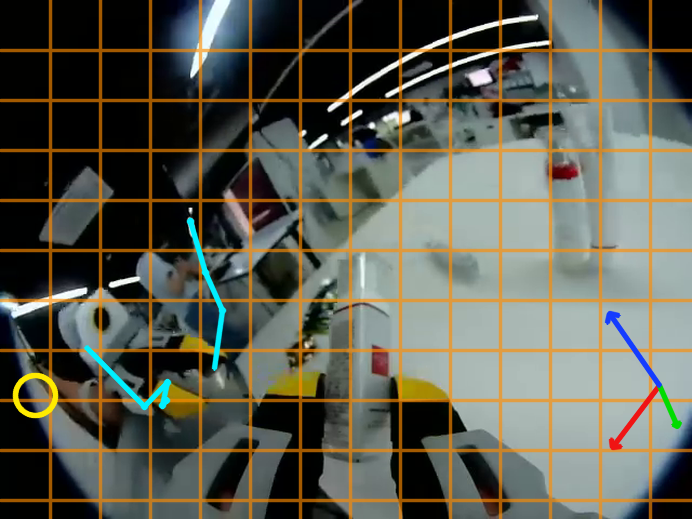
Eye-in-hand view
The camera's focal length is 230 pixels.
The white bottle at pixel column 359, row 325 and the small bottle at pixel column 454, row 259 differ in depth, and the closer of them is the white bottle.
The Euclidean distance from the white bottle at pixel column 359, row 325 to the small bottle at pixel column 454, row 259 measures 9 inches.
